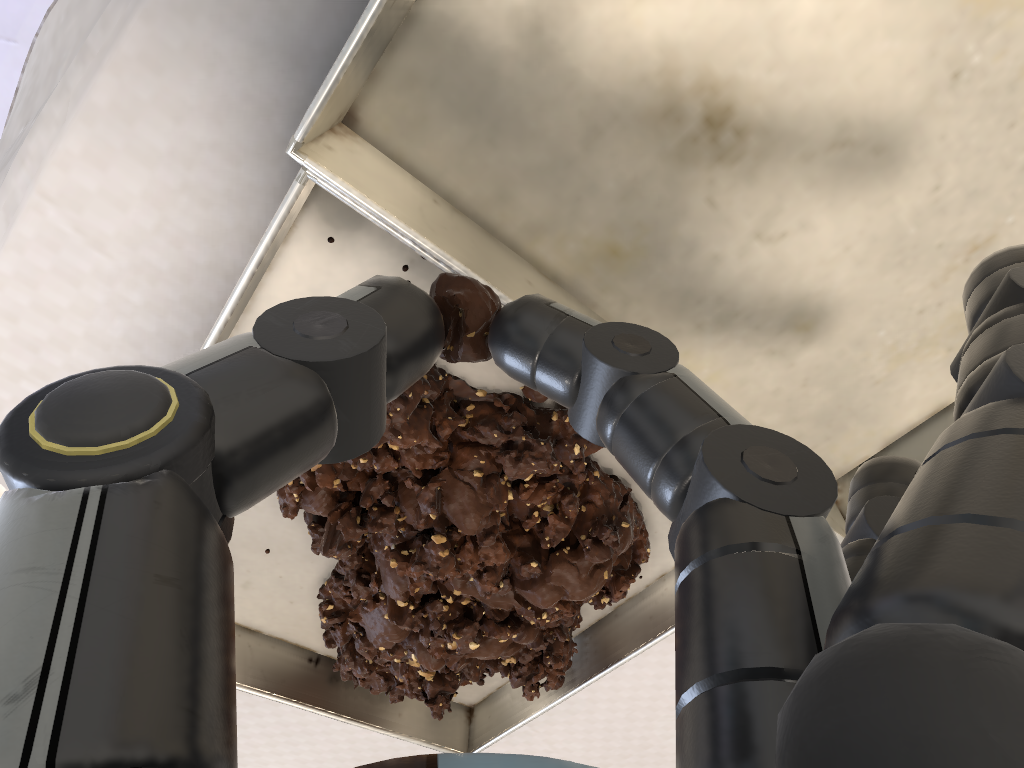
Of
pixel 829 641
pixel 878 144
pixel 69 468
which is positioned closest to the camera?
pixel 829 641

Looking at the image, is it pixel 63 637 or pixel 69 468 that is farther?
pixel 69 468

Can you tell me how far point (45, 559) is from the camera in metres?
0.07

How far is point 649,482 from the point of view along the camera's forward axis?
4.83 inches

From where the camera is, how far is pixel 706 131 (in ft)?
0.69

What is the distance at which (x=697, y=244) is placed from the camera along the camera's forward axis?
233 millimetres

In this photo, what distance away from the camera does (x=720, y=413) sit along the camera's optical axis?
0.12m

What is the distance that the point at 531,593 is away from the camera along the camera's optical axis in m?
0.28

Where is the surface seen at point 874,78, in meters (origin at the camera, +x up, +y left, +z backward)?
(0.096, -0.114, -0.201)

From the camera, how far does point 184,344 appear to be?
0.834 feet

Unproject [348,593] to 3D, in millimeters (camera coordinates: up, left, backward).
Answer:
(-105, 82, -320)

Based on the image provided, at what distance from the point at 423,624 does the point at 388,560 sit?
4.6cm

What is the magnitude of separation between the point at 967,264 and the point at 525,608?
0.749ft

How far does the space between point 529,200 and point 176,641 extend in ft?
0.59

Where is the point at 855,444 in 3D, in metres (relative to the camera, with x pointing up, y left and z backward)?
(-0.028, -0.159, -0.295)

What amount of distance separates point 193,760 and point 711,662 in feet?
0.20

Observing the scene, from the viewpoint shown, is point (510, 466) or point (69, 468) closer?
point (69, 468)

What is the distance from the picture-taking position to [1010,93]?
205mm

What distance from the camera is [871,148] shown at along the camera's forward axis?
0.21 m

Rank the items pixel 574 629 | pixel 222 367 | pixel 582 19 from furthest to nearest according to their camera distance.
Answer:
1. pixel 574 629
2. pixel 582 19
3. pixel 222 367

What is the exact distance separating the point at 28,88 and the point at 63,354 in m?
0.15

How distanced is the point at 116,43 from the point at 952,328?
31.5 cm

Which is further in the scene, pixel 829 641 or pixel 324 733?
pixel 324 733
